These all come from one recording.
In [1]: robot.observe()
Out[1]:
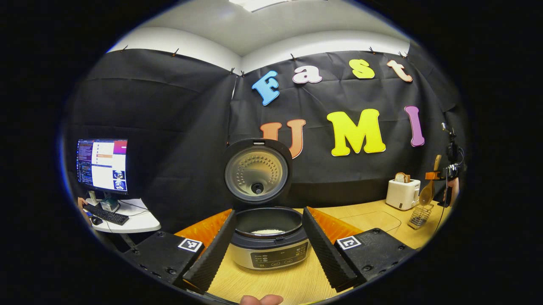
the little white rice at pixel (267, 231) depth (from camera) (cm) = 36.2
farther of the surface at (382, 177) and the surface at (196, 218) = surface at (196, 218)
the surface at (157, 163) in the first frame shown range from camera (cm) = 63.5
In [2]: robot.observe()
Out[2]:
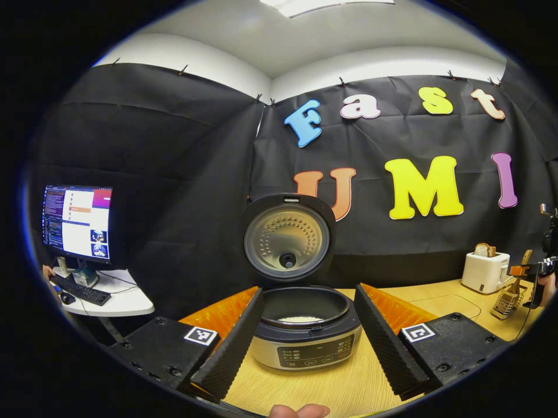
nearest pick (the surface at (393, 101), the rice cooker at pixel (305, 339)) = rice cooker at pixel (305, 339)
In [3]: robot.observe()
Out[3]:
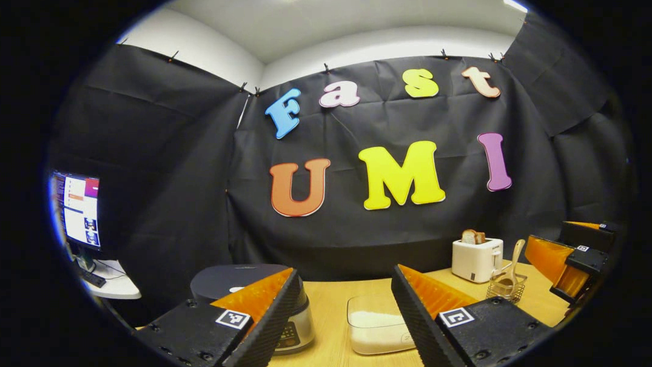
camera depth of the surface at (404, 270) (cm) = 12.7
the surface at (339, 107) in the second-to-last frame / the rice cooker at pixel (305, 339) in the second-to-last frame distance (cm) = 113.1
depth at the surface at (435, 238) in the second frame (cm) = 52.2
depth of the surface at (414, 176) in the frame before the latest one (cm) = 59.4
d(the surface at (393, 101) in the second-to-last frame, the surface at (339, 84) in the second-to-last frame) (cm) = 39.5
